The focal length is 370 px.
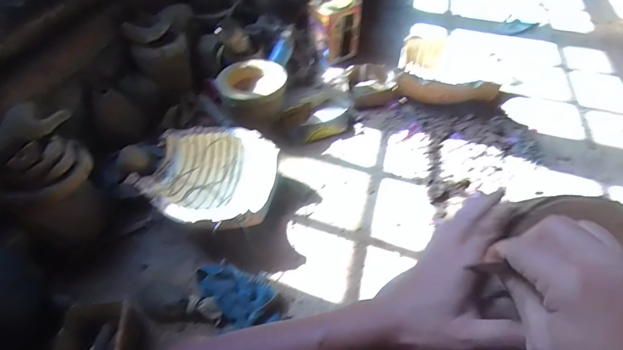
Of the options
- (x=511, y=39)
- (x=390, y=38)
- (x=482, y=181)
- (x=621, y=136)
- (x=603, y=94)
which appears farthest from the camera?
(x=390, y=38)

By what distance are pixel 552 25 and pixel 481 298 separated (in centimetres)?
188.3

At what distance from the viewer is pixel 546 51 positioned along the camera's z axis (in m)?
1.560

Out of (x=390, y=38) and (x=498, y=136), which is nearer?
(x=498, y=136)

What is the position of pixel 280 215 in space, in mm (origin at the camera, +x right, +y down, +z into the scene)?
(-86, 113, 1044)

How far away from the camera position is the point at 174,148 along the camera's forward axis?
3.491 ft

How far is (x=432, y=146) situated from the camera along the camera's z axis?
1190 millimetres

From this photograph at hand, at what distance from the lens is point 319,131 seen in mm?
1254

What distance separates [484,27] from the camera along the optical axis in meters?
1.764

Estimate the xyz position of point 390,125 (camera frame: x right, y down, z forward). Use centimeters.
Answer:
(27.0, -17.0, 127.1)

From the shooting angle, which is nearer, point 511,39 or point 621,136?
point 621,136

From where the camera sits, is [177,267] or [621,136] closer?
[177,267]

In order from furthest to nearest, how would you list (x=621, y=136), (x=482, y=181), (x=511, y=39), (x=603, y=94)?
1. (x=511, y=39)
2. (x=603, y=94)
3. (x=621, y=136)
4. (x=482, y=181)

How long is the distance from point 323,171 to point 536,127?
0.762 m

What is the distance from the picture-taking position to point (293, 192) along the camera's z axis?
106.9cm

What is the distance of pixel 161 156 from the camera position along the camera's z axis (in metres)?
1.090

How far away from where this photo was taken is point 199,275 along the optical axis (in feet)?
3.060

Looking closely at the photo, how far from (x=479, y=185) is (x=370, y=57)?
2.802 feet

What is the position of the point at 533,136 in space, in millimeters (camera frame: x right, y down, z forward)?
(729, -127, 1225)

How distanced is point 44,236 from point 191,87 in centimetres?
64.7

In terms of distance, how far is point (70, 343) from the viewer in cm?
76.9

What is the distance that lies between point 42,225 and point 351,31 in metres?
1.227

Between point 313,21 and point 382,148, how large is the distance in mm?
598
